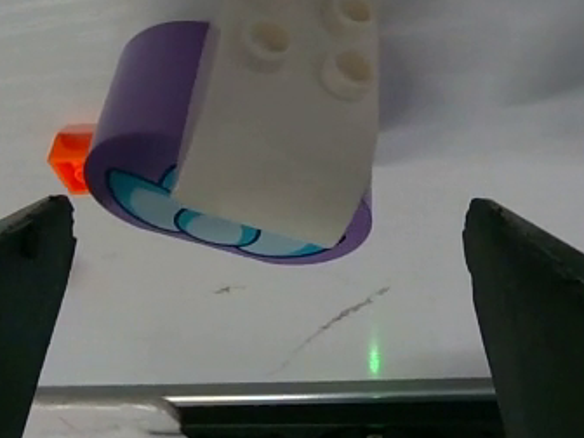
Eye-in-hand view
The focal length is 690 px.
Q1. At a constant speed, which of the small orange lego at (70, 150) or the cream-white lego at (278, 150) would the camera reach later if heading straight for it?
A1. the small orange lego

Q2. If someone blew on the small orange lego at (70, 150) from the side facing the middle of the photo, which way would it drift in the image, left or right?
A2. left

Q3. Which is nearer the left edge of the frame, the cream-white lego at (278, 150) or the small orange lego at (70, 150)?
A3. the small orange lego

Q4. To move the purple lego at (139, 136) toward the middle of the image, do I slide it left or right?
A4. right

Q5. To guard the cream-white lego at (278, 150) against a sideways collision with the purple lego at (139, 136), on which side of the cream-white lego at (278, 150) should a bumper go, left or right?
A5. left

